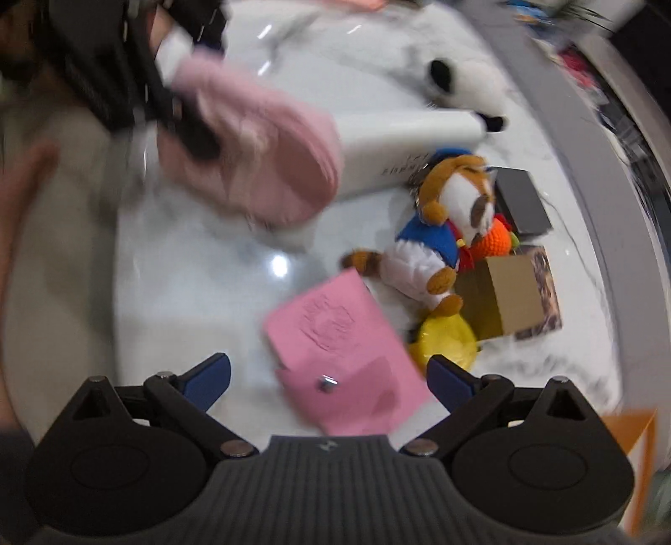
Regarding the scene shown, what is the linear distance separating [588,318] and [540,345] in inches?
4.77

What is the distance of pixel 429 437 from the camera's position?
5.6 centimetres

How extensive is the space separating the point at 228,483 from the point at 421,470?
0.109ft

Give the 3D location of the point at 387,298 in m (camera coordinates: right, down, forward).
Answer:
(0.039, 0.015, 0.208)

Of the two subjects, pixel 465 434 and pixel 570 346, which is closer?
pixel 465 434

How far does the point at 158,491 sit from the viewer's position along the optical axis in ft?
0.114

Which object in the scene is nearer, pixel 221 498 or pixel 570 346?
pixel 221 498

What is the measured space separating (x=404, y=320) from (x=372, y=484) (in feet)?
0.564

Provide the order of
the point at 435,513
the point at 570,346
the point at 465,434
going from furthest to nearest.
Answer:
1. the point at 570,346
2. the point at 465,434
3. the point at 435,513

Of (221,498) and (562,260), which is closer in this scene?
(221,498)

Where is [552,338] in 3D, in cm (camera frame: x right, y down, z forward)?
(22.2, 6.1, 24.0)

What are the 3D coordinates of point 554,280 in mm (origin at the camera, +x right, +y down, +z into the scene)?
(240, 4, 262)

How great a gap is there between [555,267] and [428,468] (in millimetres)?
326

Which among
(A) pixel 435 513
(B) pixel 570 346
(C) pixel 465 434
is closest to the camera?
(A) pixel 435 513

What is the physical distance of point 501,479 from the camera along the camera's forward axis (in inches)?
1.50

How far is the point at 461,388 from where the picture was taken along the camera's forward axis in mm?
93

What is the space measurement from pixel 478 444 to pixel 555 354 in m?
0.272

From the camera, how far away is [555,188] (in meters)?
0.316

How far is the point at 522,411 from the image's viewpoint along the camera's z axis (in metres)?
0.073

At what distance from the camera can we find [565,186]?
1.077ft

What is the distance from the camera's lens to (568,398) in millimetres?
61

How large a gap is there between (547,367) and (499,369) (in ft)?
0.242

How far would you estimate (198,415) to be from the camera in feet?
0.204
